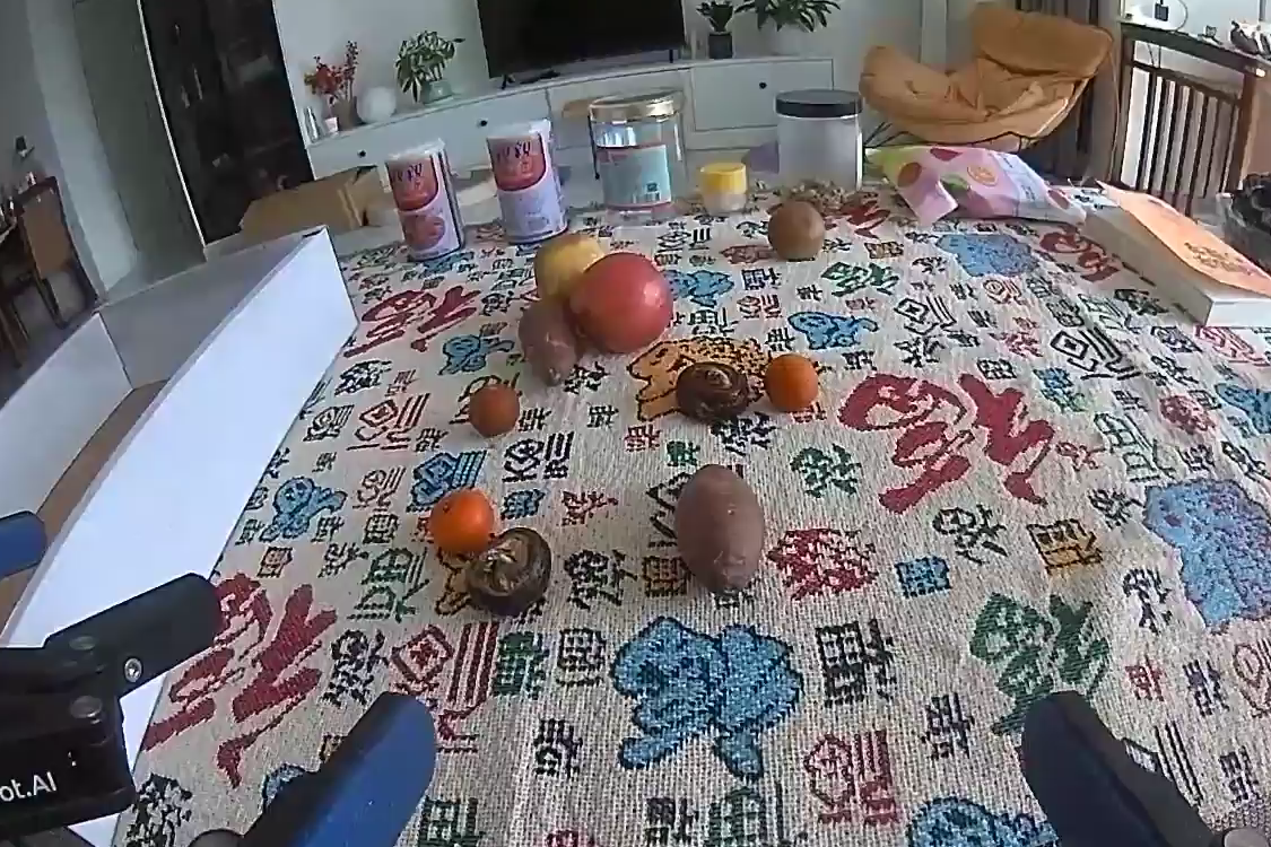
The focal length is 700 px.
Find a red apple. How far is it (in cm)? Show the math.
Pixel: (623, 308)
Edges: (582, 332), (662, 275)
Size in pixels = √((662 - 582)² + (332 - 275)²) = 98 px
Physical size ≈ 6.4 cm
Distance = focal length · physical size / size in pixels = 700 · 6.4 / 98 = 45.7 cm
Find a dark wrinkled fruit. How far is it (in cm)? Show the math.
Pixel: (510, 574)
Edges: (486, 547), (537, 599)
Size in pixels = √((537 - 486)² + (599 - 547)²) = 73 px
Physical size ≈ 3.1 cm
Distance = focal length · physical size / size in pixels = 700 · 3.1 / 73 = 29.7 cm
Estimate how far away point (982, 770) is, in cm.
22.7
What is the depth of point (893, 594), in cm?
29.4
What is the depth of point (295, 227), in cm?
241.6
